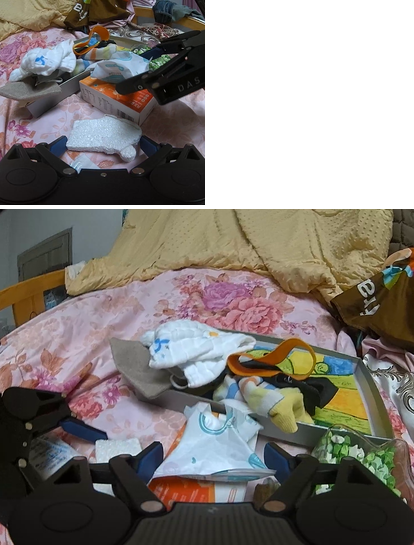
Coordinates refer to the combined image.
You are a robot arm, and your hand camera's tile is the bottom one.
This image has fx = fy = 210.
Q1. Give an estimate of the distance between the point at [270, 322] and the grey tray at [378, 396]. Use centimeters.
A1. 31.7 centimeters.

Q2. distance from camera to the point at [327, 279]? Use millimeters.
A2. 444 millimeters.

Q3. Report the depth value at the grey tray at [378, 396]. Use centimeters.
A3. 23.1 centimeters.

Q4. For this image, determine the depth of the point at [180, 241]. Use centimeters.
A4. 63.1 centimeters.

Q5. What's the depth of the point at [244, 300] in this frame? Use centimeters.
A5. 52.8 centimeters.

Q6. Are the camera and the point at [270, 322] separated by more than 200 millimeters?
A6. Yes.

